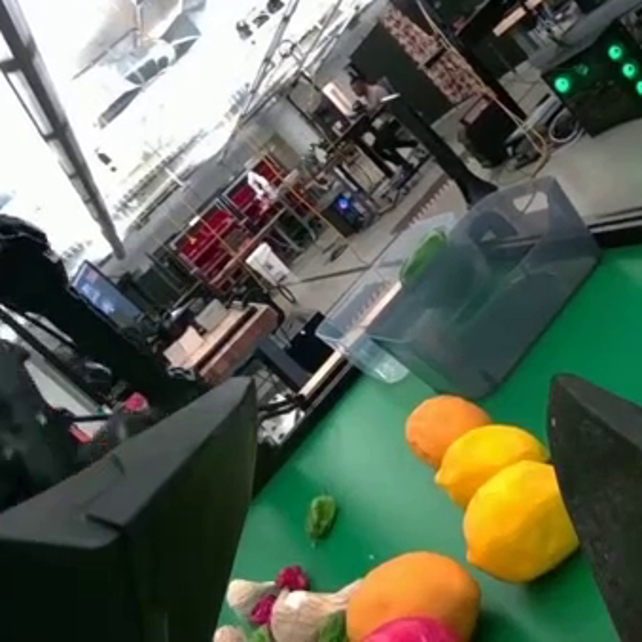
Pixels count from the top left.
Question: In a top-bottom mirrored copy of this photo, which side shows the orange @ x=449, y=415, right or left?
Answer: Right.

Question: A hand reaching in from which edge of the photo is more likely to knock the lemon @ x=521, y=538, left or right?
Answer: Right.

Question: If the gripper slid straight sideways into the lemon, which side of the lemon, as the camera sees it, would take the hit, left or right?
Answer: Left.

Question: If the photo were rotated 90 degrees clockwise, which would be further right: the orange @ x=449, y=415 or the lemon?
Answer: The orange.

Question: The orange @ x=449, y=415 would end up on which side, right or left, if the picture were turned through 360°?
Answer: Right.

